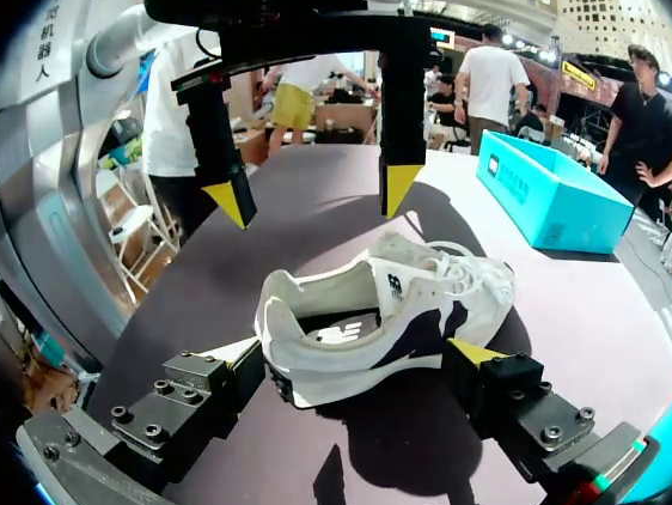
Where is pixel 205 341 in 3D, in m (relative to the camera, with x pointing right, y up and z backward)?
(-0.154, -0.103, -0.253)

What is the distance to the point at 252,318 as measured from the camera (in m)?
0.282

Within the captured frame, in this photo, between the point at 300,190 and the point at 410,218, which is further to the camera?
the point at 300,190

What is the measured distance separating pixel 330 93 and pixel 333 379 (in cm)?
303.6

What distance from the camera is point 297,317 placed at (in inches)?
8.78

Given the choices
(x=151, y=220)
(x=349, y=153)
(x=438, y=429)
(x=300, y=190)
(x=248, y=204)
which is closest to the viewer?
(x=248, y=204)

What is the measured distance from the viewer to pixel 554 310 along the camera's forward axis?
0.253 meters

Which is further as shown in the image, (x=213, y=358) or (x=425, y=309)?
(x=425, y=309)

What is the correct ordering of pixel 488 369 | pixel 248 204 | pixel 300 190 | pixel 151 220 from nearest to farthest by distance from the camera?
pixel 488 369 → pixel 248 204 → pixel 300 190 → pixel 151 220

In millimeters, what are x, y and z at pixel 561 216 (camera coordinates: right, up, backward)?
(396, 65, -310)

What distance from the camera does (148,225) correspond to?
4.969ft

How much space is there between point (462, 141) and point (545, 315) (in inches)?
117.39

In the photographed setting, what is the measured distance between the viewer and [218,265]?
1.179ft

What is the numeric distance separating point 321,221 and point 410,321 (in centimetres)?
30.1

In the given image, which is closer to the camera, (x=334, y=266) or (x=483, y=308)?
(x=483, y=308)

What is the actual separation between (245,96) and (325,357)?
515.7 cm

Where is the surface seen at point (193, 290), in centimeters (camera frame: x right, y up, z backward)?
(-20.6, -5.4, -31.8)

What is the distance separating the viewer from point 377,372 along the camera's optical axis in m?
0.198

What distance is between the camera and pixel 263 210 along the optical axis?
48.9 centimetres

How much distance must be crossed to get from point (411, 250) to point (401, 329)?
0.078m

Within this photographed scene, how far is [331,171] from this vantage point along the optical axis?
647mm

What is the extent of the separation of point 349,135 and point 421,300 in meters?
2.506

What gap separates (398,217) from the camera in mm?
452
